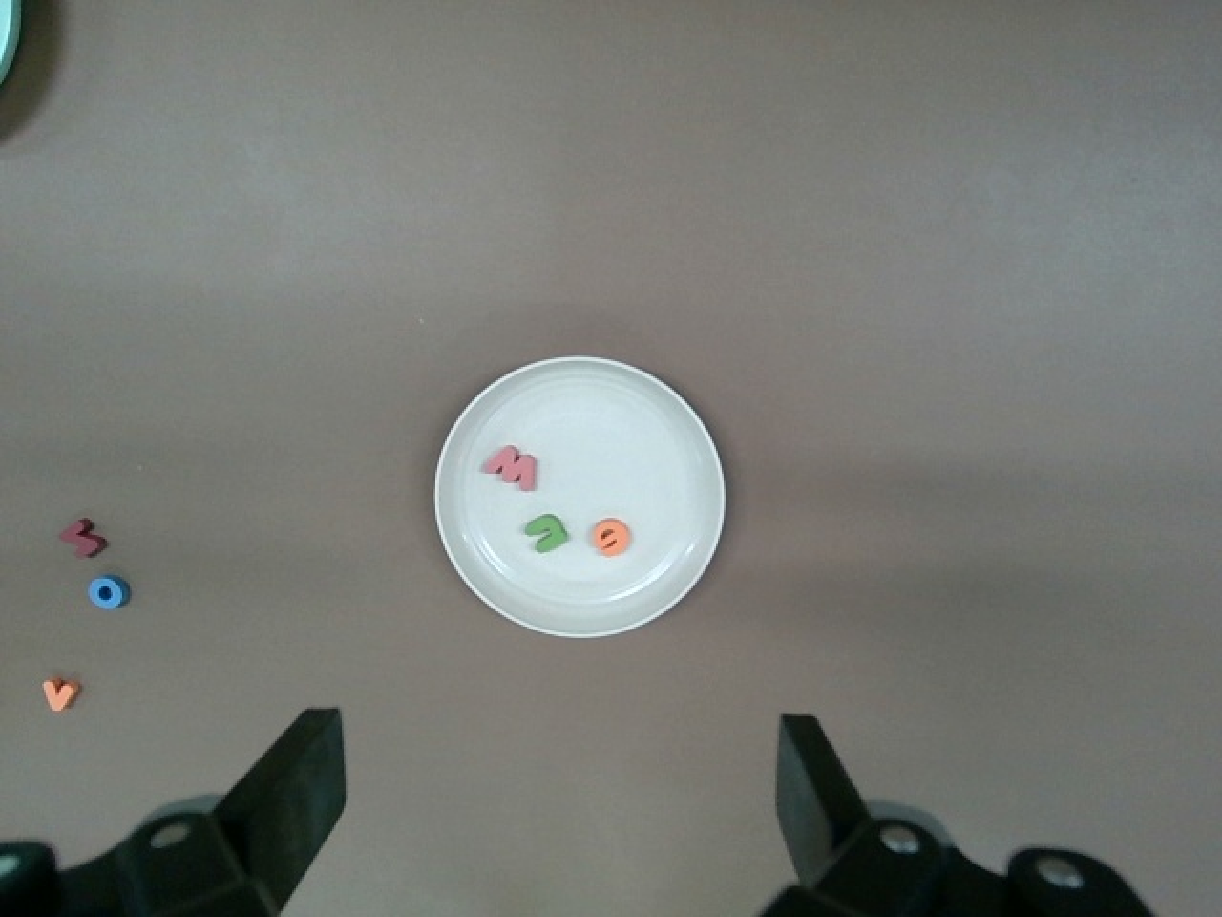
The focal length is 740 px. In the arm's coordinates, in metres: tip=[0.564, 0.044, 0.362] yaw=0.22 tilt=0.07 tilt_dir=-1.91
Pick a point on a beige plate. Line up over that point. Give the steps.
Beige plate: pixel (573, 411)
Spot straight below the gripper: (614, 455)
Offset right in the picture ≈ -0.028 m
Offset up in the picture ≈ 0.031 m
Picture right, in the arm's axes = (cos(yaw), sin(yaw)) = (cos(0.22), sin(0.22)) = (0.976, 0.218)
Picture up, in the arm's axes = (-sin(yaw), cos(yaw)) = (-0.218, 0.976)
Move = offset right × picture right + offset up × picture up = -0.028 × (0.976, 0.218) + 0.031 × (-0.218, 0.976) = (-0.034, 0.024) m
Target = tip + move = (0.564, 0.044) + (-0.034, 0.024) = (0.530, 0.068) m
Distance to move = √((-0.034)² + 0.024²) = 0.042 m
Lined up already (within 0.02 m)? 0.042 ≥ 0.02, so no
